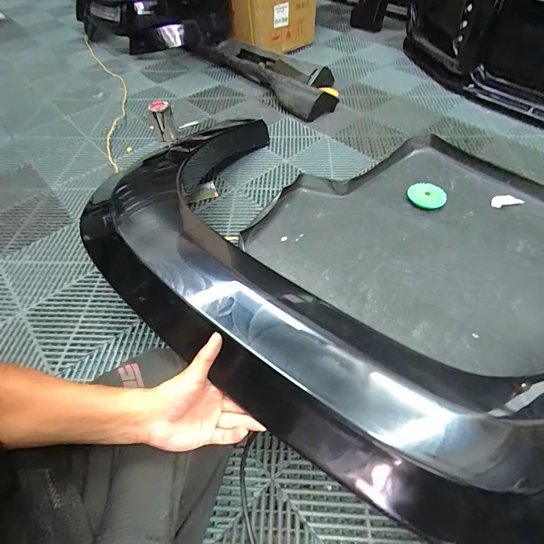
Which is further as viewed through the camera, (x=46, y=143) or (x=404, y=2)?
(x=404, y=2)

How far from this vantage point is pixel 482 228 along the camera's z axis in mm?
788

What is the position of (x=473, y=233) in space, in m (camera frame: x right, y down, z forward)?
(0.493, -0.094, 0.780)

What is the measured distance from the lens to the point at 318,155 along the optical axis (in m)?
1.014

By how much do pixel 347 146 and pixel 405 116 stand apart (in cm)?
25.8

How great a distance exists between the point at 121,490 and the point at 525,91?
1688mm

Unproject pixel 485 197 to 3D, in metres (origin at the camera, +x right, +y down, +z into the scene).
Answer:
(0.568, -0.197, 0.847)

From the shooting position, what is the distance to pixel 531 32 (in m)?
1.086

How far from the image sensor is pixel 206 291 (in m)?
0.445

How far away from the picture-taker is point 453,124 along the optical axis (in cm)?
109.5

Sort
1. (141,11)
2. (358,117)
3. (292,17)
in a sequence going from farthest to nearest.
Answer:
(141,11)
(292,17)
(358,117)

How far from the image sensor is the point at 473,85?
47.45 inches

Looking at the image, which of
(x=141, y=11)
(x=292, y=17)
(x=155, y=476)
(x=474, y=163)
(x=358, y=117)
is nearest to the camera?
(x=155, y=476)

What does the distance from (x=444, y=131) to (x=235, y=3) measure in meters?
0.984

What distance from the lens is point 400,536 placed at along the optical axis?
453mm

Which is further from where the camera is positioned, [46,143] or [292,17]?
[292,17]

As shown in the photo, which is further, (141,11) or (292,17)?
(141,11)

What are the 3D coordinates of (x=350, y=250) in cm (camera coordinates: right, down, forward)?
(18.5, -5.0, 75.5)

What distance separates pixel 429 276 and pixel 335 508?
0.490 m

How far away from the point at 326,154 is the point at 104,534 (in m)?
1.006

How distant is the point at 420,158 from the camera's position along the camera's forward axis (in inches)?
37.31

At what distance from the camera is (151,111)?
1.073 meters

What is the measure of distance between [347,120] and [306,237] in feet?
1.912
